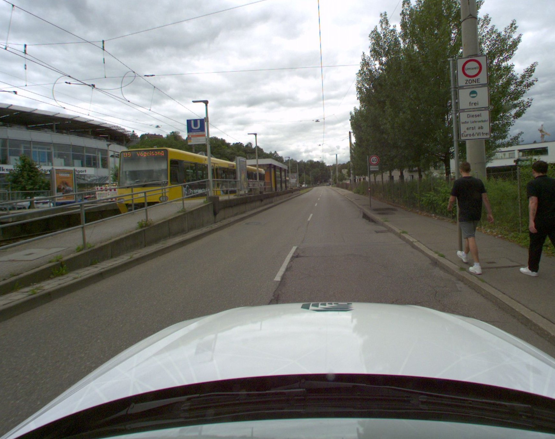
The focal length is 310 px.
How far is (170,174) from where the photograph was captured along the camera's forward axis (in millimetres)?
14906

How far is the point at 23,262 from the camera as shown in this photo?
6.20 m

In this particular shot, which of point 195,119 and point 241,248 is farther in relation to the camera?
point 195,119

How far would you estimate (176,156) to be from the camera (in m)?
15.6

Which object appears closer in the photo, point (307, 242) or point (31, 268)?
point (31, 268)

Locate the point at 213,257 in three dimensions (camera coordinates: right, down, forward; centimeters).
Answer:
(-139, 83, 750)

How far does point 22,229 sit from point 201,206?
9.26 meters

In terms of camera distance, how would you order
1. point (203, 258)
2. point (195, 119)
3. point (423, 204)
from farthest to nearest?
point (423, 204) > point (195, 119) > point (203, 258)

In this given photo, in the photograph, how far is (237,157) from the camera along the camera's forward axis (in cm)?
1723

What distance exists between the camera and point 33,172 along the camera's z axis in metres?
33.3

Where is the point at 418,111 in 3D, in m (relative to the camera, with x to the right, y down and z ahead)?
(6.98, -5.21, 14.11)

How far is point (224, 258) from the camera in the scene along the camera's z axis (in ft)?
24.1

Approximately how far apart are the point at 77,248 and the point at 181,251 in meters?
2.12

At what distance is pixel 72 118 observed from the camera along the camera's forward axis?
48832 mm

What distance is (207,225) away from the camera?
484 inches

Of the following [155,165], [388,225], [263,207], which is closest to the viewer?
[388,225]

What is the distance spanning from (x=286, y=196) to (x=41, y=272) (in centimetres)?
2943

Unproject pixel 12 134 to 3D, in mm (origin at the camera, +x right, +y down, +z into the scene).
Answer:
(-32774, -10839, 43637)

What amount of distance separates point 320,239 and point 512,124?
11.1 meters

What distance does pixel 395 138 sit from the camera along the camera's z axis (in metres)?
14.4

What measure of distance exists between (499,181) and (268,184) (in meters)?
20.4

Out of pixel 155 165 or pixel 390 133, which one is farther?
pixel 155 165

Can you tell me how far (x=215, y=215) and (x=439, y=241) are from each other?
28.5 ft
